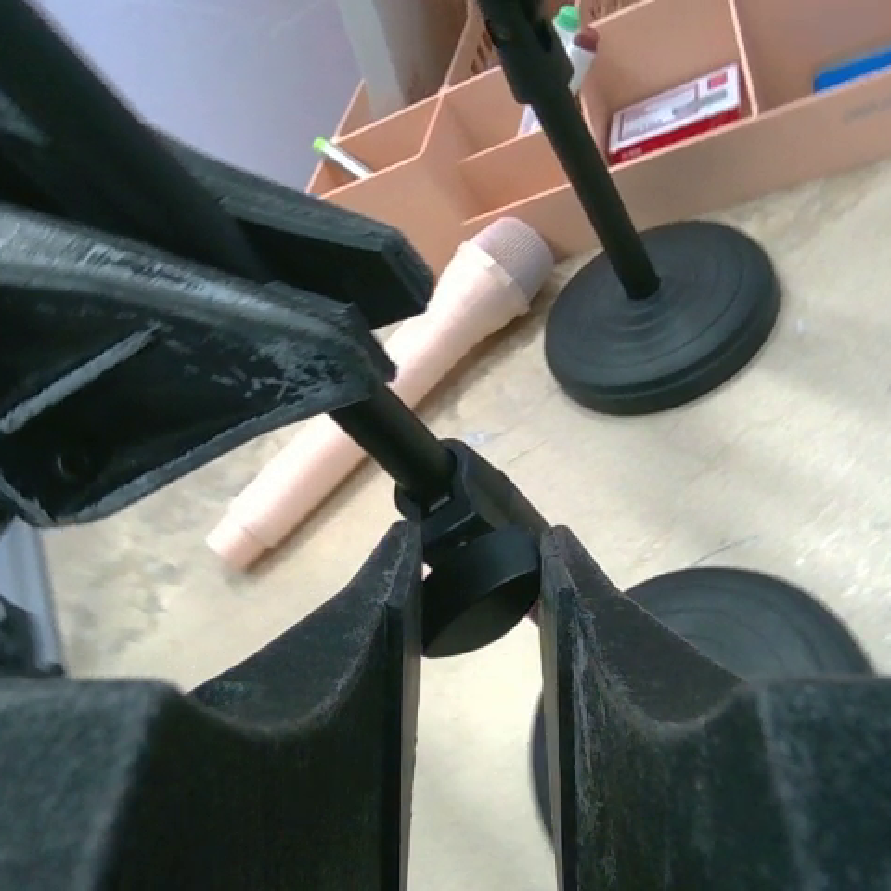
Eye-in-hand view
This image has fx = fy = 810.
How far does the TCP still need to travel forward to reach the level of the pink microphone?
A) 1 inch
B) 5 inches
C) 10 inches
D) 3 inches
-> C) 10 inches
